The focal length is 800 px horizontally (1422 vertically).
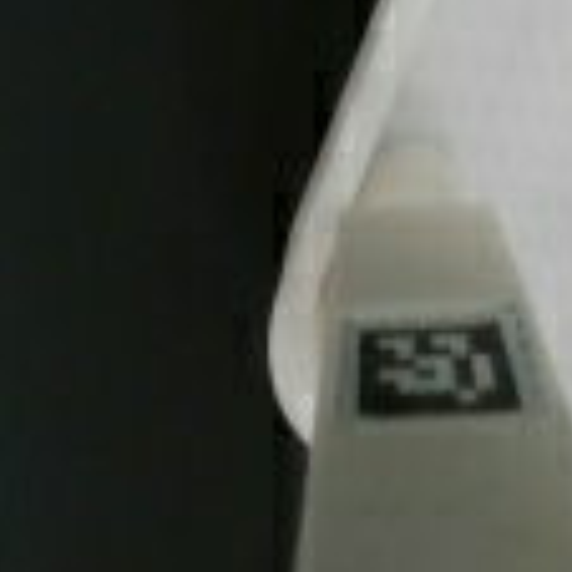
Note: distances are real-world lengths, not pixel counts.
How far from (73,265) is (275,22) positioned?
0.058 meters

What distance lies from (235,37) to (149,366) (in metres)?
0.050

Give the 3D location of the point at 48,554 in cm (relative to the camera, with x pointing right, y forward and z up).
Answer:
(-5.9, 21.0, -3.8)

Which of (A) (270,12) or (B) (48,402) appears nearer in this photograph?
(A) (270,12)

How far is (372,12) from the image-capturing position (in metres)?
0.178

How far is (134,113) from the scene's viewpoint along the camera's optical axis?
0.188 meters

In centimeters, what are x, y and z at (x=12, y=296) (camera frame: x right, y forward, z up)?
(-6.3, 19.9, -0.2)

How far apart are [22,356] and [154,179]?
4.1 centimetres

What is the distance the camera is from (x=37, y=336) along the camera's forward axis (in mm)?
200

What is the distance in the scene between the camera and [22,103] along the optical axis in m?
0.191

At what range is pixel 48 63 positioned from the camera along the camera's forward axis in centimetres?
18.9

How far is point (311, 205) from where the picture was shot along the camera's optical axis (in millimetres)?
159

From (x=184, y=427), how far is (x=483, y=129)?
0.083 meters

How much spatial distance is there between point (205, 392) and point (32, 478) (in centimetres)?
4.5

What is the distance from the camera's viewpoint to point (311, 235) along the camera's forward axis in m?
0.160

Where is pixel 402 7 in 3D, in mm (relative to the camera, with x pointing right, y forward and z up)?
(22, 150, 29)

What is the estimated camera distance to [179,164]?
189 mm

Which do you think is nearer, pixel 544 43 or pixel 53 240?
pixel 544 43

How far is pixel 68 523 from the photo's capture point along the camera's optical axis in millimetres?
208

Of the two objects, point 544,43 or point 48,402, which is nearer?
point 544,43

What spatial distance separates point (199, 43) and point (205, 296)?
0.109 ft
